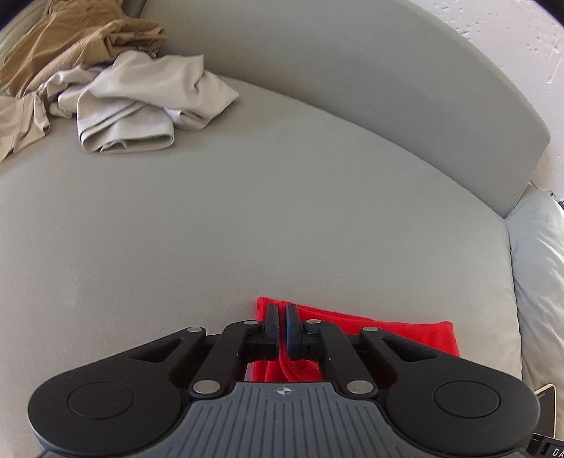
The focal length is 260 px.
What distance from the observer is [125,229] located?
0.555 feet

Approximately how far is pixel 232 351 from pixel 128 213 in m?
0.157

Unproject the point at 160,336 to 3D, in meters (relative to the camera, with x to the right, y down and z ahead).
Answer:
(-0.078, 0.056, 0.142)

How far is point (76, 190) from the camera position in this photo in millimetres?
167

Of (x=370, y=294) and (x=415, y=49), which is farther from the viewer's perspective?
(x=415, y=49)

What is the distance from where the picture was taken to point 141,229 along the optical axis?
0.571ft

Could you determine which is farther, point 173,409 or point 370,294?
point 370,294

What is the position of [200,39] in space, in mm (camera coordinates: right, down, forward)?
(-141, -345, 313)

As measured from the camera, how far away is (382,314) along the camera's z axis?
0.204 meters

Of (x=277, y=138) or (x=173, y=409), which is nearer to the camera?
(x=173, y=409)

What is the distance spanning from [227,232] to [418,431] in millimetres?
180

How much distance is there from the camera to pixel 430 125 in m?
0.351

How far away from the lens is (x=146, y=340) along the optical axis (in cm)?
13.8

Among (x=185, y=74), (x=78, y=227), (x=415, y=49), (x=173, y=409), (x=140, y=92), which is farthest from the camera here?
(x=415, y=49)

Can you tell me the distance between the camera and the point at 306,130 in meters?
0.301

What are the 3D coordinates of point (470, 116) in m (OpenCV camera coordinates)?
(0.320, -0.226, 0.326)

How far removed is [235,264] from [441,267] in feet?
0.742

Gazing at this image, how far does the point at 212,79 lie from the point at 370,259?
27.2 centimetres

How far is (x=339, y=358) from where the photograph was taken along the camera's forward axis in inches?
2.72

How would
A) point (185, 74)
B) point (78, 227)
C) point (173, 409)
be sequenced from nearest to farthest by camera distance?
1. point (173, 409)
2. point (78, 227)
3. point (185, 74)

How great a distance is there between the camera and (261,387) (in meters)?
0.061

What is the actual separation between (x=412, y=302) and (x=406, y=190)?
15.7cm

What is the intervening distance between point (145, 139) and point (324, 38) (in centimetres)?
30.4
